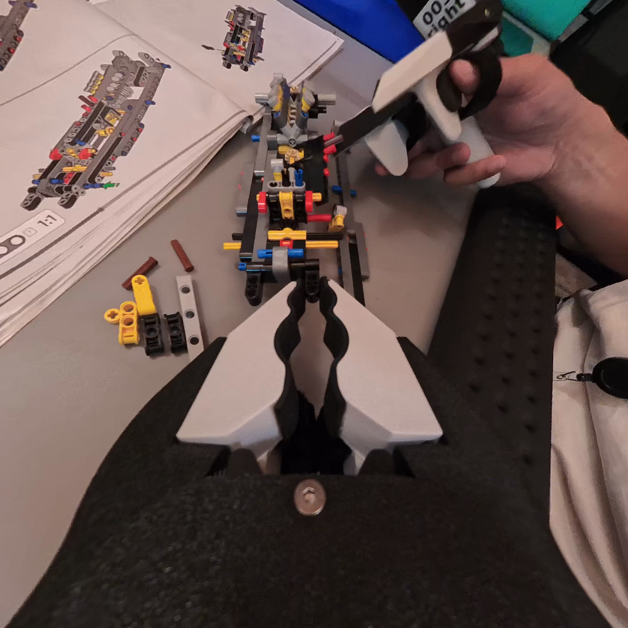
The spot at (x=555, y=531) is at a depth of 21cm.
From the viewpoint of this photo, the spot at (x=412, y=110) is 22cm away.
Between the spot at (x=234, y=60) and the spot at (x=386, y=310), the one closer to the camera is the spot at (x=386, y=310).
